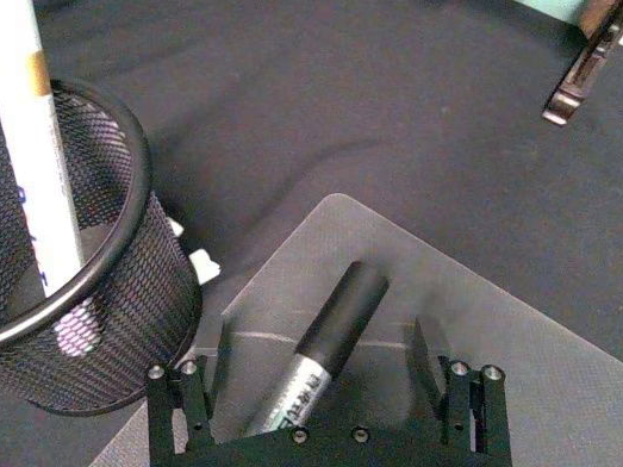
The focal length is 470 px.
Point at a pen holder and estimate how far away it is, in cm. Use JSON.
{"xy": [124, 290], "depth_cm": 13.1}
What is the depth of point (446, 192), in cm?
24.1
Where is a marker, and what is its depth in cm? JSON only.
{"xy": [325, 346], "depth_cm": 17.8}
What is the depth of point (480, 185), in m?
0.24
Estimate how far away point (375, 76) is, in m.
0.29
